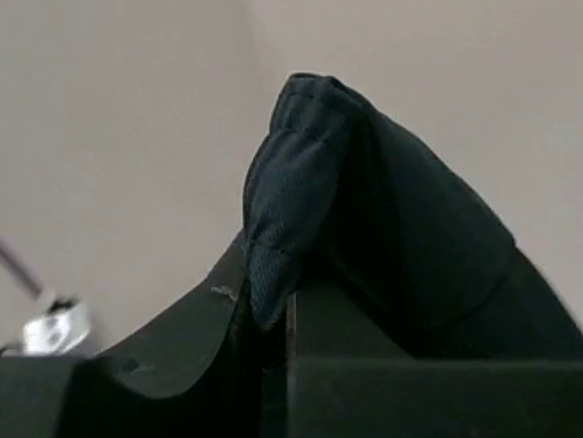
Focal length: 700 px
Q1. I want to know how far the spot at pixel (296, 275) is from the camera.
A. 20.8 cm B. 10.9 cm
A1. B.

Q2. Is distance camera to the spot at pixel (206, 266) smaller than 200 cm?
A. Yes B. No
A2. A.

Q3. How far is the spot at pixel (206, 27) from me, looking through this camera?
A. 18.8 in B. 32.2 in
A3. B.

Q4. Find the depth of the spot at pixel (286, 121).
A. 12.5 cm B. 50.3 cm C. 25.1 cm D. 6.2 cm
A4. A.

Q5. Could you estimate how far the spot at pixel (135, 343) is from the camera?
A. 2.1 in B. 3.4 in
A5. B.

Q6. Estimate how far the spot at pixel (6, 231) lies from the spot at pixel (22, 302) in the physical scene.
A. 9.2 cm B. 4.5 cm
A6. A.

